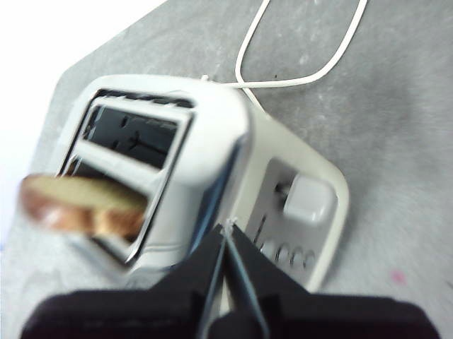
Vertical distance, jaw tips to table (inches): 7.8
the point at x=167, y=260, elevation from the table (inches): 7.2
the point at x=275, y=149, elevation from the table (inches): 6.2
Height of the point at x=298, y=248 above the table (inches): 3.7
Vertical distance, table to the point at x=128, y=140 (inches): 7.2
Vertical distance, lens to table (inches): 11.9
